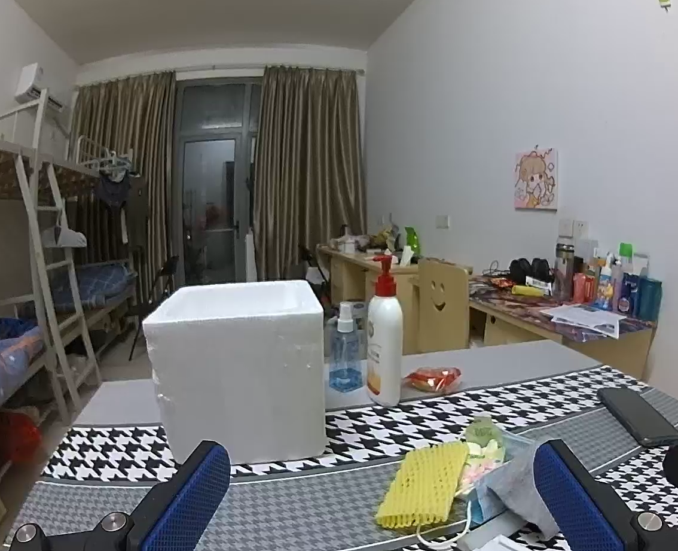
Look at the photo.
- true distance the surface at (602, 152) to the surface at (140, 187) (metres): 3.62
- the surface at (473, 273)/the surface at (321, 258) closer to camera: surface at (473, 273)
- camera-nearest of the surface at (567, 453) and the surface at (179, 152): surface at (567, 453)
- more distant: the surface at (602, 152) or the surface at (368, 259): surface at (368, 259)
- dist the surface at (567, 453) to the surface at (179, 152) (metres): 4.21
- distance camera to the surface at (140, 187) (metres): 3.18
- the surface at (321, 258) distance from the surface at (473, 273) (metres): 1.87
